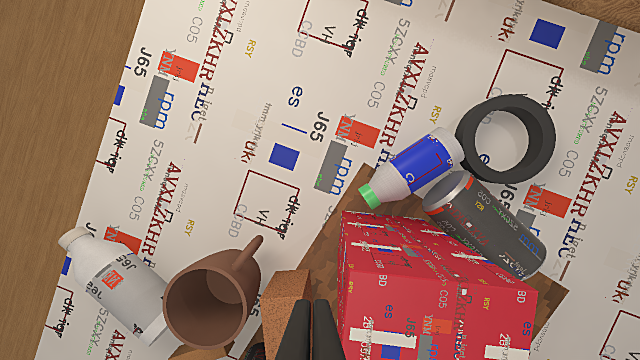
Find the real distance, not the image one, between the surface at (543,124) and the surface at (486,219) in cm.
14 cm

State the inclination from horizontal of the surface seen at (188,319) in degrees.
87°

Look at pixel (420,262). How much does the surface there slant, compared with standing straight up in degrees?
0°

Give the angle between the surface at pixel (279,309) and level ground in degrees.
0°

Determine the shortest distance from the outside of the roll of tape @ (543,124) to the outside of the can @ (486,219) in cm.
1 cm

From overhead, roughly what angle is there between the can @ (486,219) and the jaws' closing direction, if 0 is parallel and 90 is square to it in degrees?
45°

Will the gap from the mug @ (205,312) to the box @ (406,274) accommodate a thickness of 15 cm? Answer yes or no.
No

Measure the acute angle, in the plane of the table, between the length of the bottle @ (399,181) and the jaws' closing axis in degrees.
33°

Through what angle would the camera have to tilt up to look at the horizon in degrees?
85°

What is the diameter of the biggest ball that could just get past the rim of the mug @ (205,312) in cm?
8 cm

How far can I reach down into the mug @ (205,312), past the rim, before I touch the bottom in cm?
8 cm

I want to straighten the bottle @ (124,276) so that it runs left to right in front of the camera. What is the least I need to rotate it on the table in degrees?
41°

